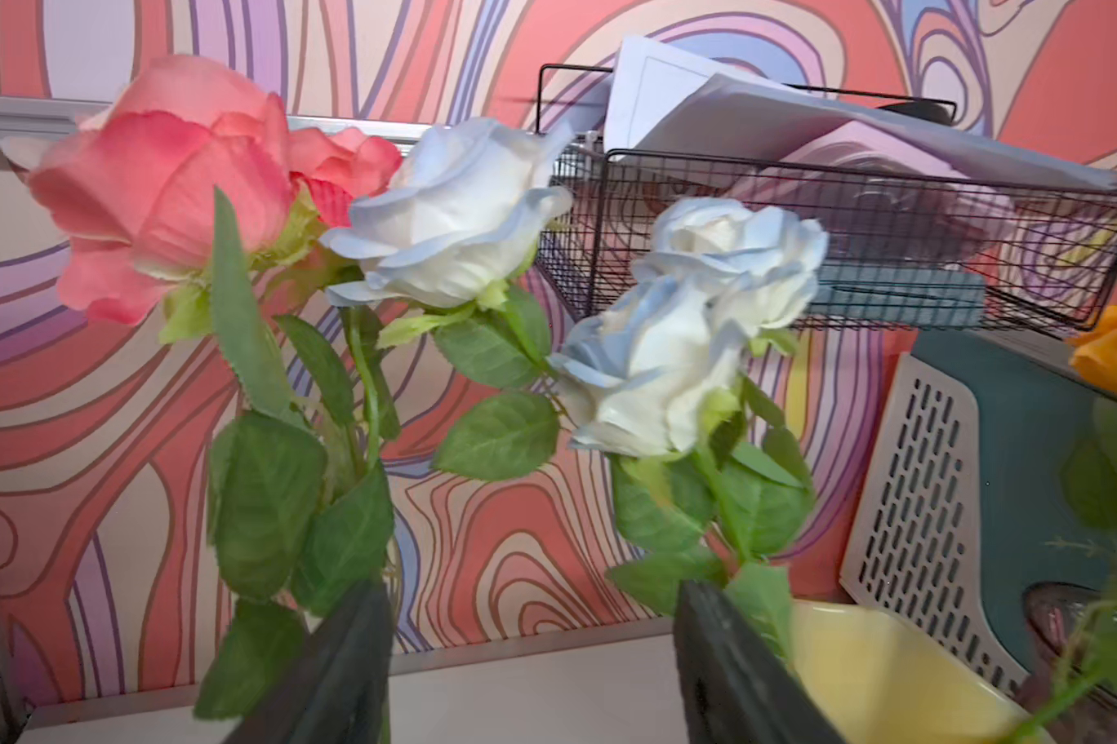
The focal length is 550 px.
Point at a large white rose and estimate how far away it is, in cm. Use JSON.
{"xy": [436, 238], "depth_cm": 16.3}
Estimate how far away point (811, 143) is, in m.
0.284
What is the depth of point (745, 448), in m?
0.202
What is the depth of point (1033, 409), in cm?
44.4
